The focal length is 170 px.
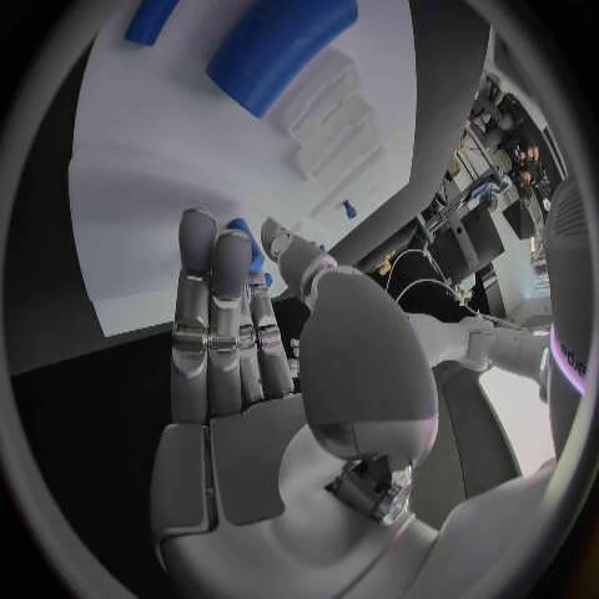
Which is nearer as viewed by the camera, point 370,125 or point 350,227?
point 370,125

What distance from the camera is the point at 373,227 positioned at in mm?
402

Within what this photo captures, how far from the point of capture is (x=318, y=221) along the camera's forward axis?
0.230 metres

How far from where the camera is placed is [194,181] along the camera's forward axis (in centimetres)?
9.3

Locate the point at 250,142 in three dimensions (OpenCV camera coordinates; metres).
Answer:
(-0.030, -0.085, 0.093)

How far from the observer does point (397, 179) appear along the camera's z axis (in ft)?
0.732

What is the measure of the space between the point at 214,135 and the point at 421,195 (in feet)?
1.668

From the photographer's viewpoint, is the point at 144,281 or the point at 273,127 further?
the point at 144,281

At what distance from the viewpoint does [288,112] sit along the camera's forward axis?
0.085 metres

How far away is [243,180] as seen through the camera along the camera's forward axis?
117 mm

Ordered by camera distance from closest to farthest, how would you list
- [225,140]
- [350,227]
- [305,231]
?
[225,140] → [305,231] → [350,227]

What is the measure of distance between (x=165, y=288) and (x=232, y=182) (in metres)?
0.130

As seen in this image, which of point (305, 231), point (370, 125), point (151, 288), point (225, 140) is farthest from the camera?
point (305, 231)

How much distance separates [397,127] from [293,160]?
125 millimetres

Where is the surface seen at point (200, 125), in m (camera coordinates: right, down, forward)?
(-0.054, -0.079, 0.067)

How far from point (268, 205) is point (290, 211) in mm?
32

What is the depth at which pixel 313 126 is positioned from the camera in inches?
3.93

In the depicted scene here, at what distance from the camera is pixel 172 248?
128mm

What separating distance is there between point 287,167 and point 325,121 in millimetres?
44

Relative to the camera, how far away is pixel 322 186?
16.8 centimetres

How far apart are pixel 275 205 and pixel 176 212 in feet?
0.309

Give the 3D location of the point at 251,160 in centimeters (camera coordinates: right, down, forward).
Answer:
(-3.2, -8.2, 10.5)

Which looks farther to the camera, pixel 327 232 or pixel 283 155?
pixel 327 232
